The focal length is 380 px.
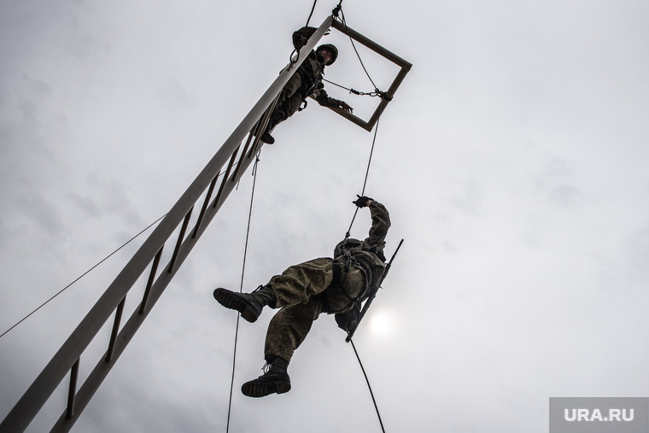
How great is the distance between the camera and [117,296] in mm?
1948

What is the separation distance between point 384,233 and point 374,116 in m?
2.31

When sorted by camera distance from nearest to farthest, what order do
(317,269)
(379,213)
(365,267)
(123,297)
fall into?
1. (123,297)
2. (317,269)
3. (365,267)
4. (379,213)

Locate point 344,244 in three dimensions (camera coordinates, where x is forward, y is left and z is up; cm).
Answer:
(539, -28, -40)

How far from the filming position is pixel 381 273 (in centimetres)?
491

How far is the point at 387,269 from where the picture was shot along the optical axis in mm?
5391

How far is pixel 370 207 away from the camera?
5.55 m

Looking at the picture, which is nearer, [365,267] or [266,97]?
[266,97]

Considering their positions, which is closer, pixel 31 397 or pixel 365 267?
pixel 31 397

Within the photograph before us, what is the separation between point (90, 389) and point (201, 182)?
1487mm

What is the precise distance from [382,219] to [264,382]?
2844 mm

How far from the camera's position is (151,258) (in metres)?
2.13

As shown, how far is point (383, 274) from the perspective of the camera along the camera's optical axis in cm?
528

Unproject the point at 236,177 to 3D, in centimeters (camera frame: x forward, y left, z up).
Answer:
(382, 88, 39)

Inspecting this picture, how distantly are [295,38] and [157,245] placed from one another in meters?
4.20

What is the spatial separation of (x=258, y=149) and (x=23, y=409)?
323 centimetres

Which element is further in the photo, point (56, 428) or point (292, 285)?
point (292, 285)

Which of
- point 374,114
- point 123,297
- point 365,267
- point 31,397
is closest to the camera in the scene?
point 31,397

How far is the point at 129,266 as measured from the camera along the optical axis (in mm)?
2041

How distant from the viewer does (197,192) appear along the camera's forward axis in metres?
2.46

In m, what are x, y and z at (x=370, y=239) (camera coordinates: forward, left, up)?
(5.28, -0.63, -0.32)

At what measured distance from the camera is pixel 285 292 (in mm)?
3301

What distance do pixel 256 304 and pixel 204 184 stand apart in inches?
39.2
